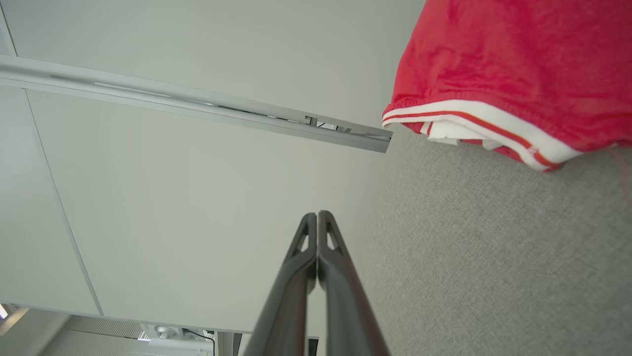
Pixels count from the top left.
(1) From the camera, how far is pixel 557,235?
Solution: 12.5 cm
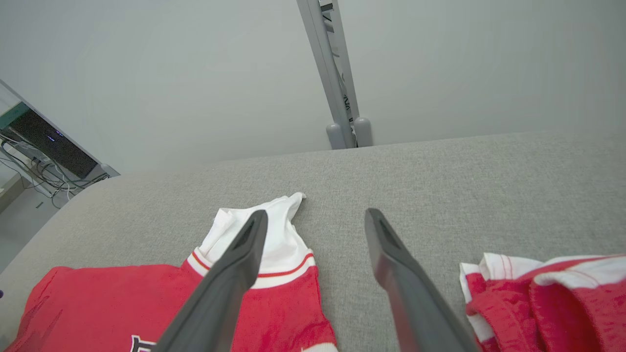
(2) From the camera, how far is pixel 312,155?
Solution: 37.3 cm
